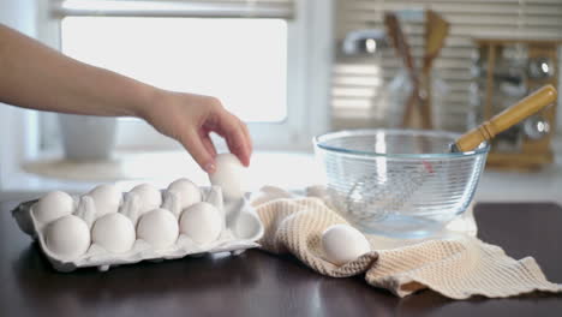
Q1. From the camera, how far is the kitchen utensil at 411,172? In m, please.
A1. Close to 1.255 meters.

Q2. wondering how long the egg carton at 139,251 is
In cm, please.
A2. Approximately 24.9 centimeters.

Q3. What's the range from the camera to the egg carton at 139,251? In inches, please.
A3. About 45.4 inches from the camera.

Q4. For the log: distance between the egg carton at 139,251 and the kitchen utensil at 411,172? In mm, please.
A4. Straight line: 312 millimeters.

